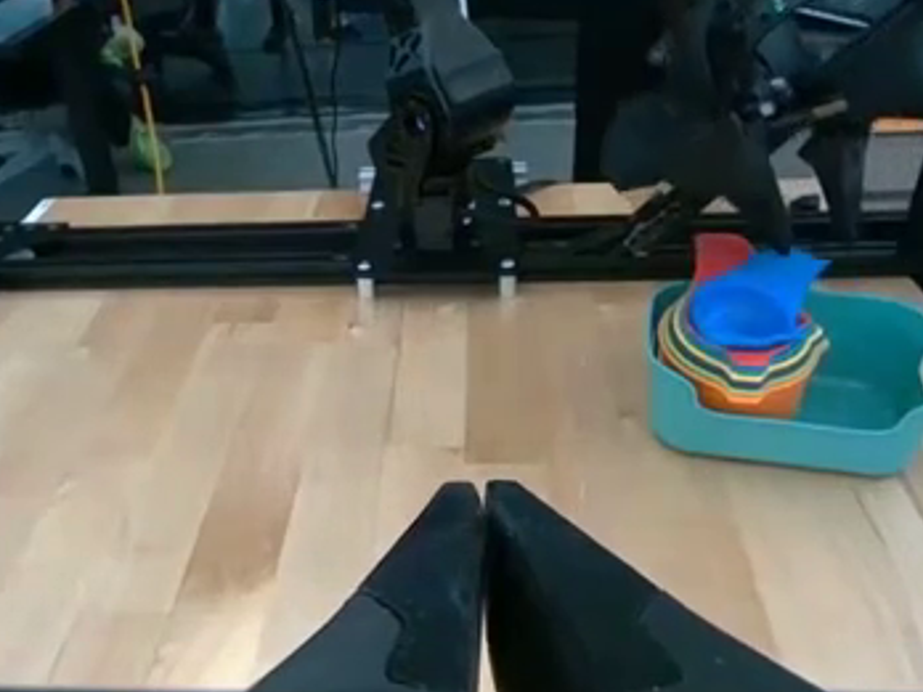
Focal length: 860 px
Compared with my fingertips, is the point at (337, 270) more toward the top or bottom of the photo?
top
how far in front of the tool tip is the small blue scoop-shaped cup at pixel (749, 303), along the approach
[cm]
34 cm
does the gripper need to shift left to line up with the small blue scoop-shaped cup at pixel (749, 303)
no
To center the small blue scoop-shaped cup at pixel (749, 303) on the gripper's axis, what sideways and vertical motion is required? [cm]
right 18 cm / down 7 cm
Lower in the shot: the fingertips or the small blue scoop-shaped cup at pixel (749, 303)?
the fingertips
